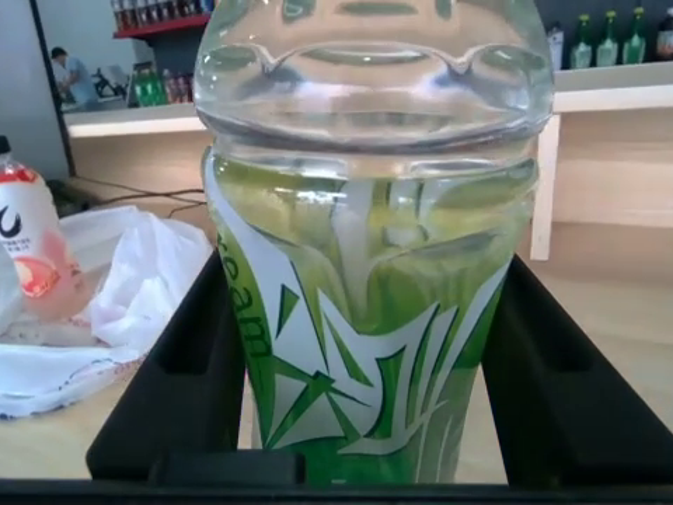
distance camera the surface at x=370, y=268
~7.9 centimetres
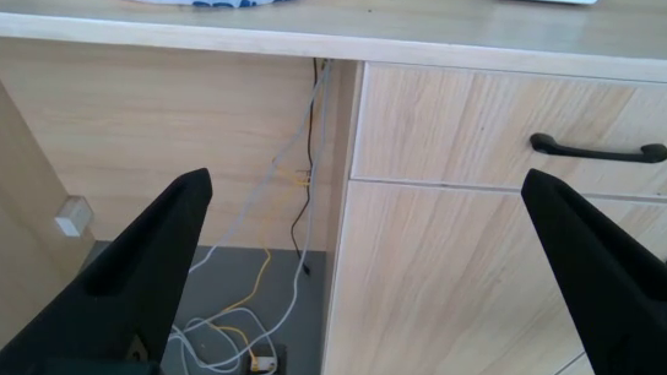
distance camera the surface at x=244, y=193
~115.2 centimetres
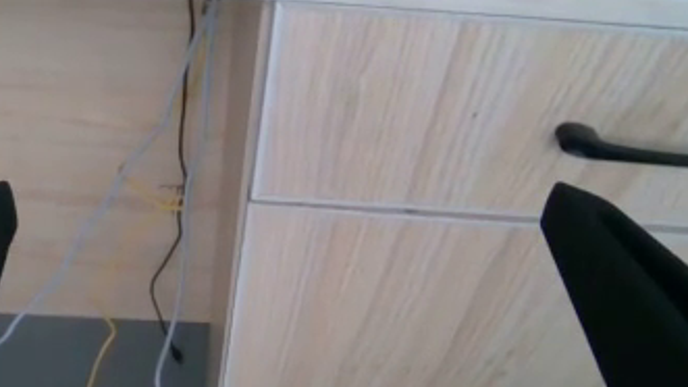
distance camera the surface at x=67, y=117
~95.0 centimetres
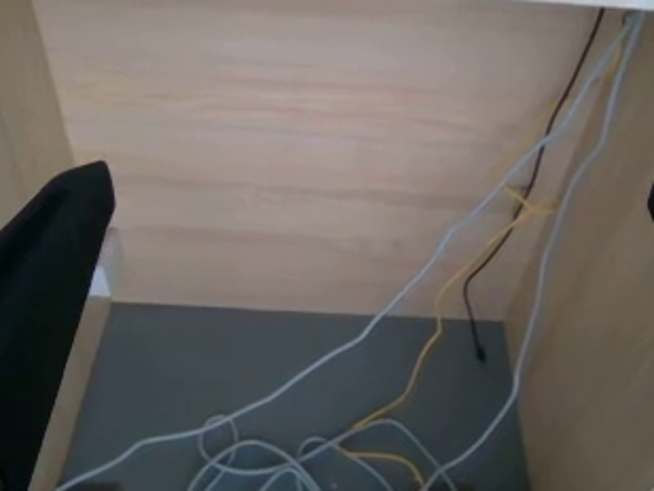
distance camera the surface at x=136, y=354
~126.6 centimetres
